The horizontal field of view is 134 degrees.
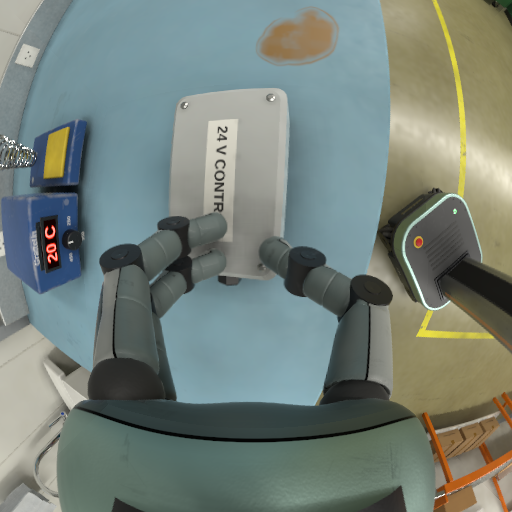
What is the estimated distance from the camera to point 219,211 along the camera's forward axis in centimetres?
13.6

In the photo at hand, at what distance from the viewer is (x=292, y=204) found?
18.0 centimetres

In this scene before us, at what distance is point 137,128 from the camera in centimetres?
18.6

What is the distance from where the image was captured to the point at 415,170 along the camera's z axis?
84.1cm

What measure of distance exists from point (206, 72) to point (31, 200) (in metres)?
0.226

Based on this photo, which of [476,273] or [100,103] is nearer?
[100,103]

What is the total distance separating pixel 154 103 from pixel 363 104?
0.207 m

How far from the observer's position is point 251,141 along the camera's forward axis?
0.122 metres

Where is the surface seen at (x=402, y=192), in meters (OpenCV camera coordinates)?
(0.723, -0.313, 0.885)

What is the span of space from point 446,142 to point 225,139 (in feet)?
4.388

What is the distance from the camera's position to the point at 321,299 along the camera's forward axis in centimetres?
9.2

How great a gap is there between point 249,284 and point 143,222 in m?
0.129

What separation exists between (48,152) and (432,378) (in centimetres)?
212.4

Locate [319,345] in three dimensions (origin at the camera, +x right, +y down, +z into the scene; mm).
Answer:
(66, 93, 208)

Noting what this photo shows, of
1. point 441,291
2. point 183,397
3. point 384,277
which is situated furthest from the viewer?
point 384,277

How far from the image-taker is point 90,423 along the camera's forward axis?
0.022 m

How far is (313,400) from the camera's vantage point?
0.752 feet

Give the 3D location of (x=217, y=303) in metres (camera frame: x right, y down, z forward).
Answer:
(-0.039, 0.048, 0.216)

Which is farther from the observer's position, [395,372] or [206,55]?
[395,372]

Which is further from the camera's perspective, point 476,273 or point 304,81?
point 476,273

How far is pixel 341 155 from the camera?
0.162m

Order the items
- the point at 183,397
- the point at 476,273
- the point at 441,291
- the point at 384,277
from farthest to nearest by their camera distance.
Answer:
the point at 384,277 > the point at 441,291 > the point at 476,273 > the point at 183,397

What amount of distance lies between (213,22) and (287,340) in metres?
0.362
